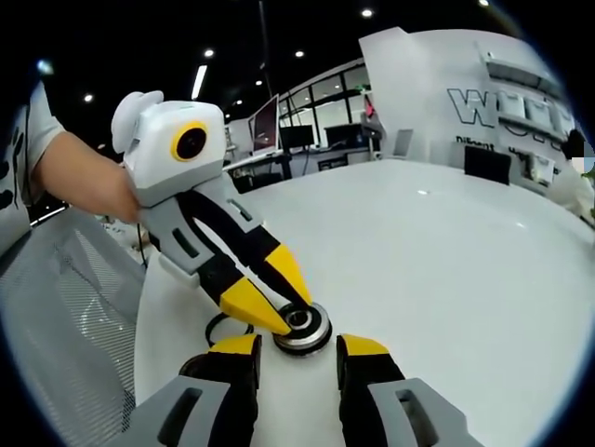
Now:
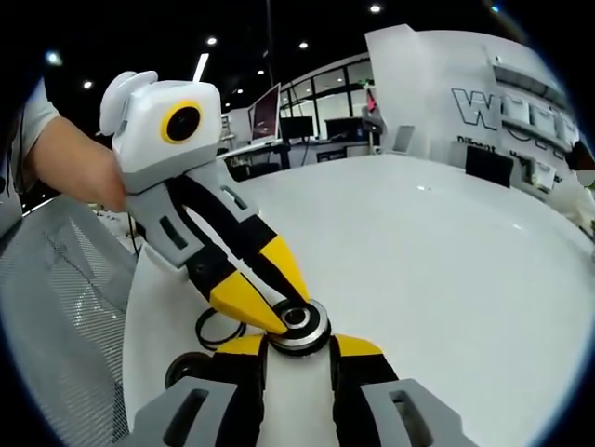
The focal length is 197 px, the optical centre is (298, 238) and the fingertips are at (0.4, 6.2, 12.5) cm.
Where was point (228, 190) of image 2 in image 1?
[234, 203]
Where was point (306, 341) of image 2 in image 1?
[308, 341]
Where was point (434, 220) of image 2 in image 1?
[434, 222]
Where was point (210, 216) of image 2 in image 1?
[218, 227]
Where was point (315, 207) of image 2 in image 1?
[317, 215]
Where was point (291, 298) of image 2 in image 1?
[295, 302]
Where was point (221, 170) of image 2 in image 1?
[227, 185]
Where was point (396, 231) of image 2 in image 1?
[396, 235]
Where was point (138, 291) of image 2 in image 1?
[150, 298]
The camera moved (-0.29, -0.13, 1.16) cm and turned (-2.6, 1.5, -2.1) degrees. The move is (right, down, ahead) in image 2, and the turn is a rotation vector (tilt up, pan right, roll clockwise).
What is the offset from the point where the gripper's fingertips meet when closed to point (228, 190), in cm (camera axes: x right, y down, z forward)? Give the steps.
In image 1: (234, 203)
Lens distortion: small
With the camera's turn undone = (234, 203) rotated by (2.6, -1.5, 2.1) degrees = (229, 191)
Parallax in x = 229 - 228 = 1 px, too small to triangulate
Depth by eye ≈ 13.5 cm
Right of the camera ≈ -5.2 cm
Down from the camera ≈ -3.5 cm
From the fingertips = (right, down, depth) - fingertips = (-5.2, -3.5, 13.5) - (0.4, 6.2, 12.5) = (-5.6, -9.7, 1.0) cm
Between the fingers? no
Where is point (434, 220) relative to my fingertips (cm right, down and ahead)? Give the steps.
In image 1: (434, 222)
Lens distortion: too large to triangulate
Depth by eye ≈ 25.9 cm
Right of the camera ≈ 21.6 cm
Down from the camera ≈ -2.9 cm
From the fingertips = (right, down, depth) - fingertips = (21.6, -2.9, 25.9) - (0.4, 6.2, 12.5) = (21.2, -9.1, 13.4) cm
Between the fingers? no
